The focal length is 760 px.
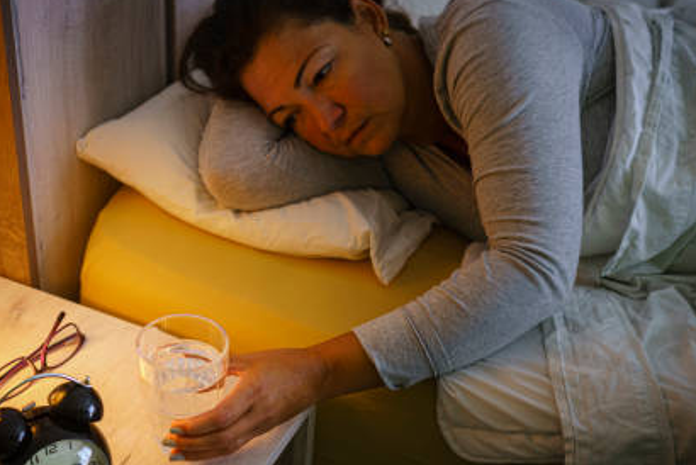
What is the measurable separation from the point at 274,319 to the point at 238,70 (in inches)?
15.4

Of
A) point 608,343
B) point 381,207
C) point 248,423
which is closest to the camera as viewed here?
point 248,423

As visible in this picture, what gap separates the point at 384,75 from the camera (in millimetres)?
1123

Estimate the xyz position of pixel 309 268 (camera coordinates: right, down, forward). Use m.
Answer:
(-0.06, 0.06, 1.17)

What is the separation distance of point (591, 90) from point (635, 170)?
0.52ft

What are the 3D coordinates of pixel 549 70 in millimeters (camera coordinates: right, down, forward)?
(267, -216, 1027)

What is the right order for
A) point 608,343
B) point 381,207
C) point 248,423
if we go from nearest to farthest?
1. point 248,423
2. point 608,343
3. point 381,207

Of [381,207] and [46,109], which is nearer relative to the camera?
[46,109]

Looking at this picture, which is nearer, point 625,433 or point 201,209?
point 625,433

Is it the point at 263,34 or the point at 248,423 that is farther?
the point at 263,34

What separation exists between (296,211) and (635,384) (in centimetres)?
55

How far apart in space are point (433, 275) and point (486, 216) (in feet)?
0.65

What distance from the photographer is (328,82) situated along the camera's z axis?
1.10 meters

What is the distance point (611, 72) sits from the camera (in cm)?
122

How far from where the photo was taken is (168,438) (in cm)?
85

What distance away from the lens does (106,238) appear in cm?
118

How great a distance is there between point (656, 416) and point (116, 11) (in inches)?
37.0

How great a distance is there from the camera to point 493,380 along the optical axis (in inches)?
39.8

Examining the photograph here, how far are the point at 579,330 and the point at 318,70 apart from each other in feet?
1.70

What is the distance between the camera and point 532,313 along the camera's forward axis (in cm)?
100

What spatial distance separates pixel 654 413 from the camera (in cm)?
97

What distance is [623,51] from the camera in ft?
3.89

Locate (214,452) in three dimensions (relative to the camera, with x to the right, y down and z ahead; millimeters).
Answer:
(-152, 251, 856)
